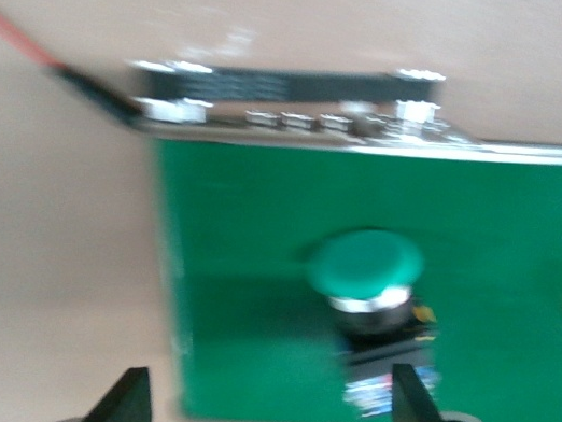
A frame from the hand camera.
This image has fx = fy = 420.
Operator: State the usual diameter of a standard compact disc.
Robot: A standard compact disc is 12 centimetres across.
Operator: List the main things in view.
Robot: green panel, green push button, black bar, red and black cable, gripper fingers, beige surface
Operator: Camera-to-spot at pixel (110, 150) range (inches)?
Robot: 9.3 in
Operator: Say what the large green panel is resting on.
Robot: a beige surface
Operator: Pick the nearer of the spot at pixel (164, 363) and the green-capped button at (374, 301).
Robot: The green-capped button at (374, 301)
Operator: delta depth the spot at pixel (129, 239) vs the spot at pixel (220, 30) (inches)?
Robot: 1.9 in
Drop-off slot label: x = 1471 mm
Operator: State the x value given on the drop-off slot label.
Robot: 1471 mm
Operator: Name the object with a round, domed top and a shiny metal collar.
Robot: a push button
